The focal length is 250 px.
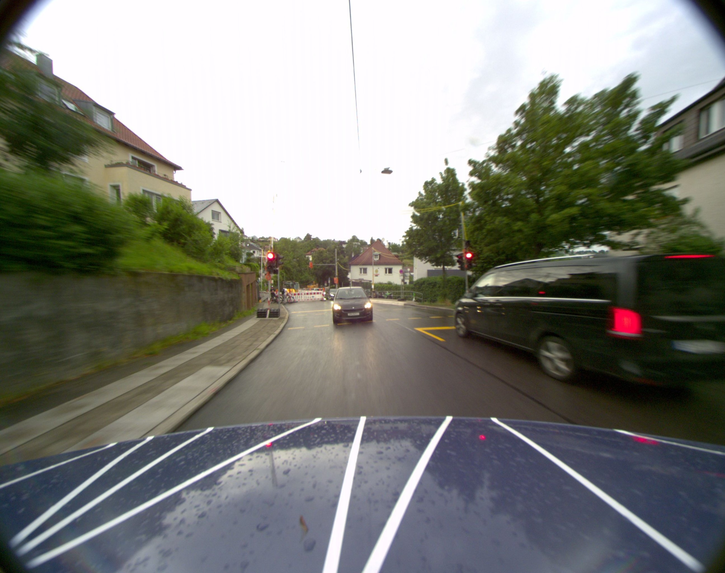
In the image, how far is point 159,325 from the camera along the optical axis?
6.22 m

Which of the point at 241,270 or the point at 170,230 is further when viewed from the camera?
the point at 241,270

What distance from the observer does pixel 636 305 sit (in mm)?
2856

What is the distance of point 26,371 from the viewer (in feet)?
11.6

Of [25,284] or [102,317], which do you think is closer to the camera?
[25,284]

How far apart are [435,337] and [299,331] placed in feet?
16.4

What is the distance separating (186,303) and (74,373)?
3530 mm

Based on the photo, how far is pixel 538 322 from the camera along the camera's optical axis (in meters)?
4.14

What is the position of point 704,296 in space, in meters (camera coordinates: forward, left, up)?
(2.84, -3.80, -0.08)

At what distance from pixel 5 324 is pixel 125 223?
6.94ft

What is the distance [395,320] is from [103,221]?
9559mm

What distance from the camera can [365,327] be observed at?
31.9 feet

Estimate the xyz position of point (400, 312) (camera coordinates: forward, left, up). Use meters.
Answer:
(14.71, -2.14, -1.32)

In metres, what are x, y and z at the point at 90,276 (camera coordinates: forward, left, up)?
(4.41, 4.74, 0.22)

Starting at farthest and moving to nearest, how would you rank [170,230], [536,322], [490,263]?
[490,263] > [170,230] > [536,322]

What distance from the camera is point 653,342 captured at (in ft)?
9.10

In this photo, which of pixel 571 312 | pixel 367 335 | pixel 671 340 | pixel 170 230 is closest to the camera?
pixel 671 340

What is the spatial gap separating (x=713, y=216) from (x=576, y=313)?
513 inches

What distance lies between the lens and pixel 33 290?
11.9 feet

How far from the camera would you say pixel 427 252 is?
52.6ft

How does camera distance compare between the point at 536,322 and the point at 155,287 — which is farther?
the point at 155,287

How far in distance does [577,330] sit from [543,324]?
52cm

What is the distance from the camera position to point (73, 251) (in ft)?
13.1
